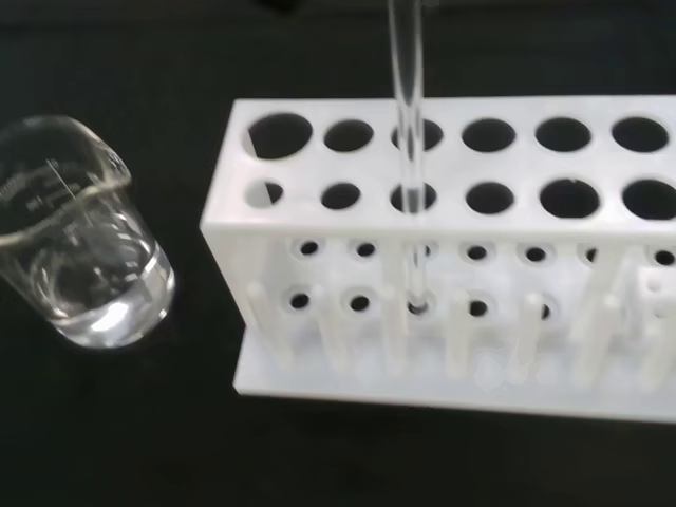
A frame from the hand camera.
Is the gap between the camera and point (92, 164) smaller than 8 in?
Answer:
no
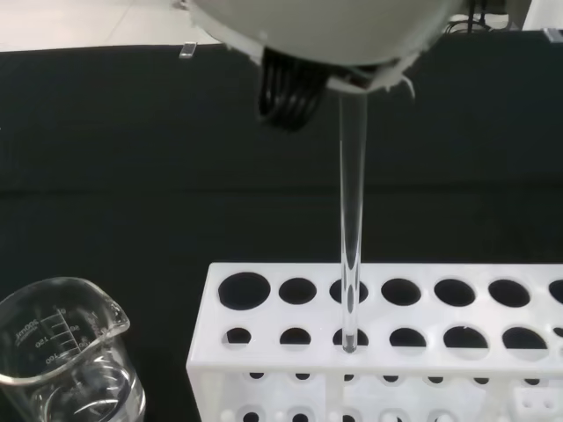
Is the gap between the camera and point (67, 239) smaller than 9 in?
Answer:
no
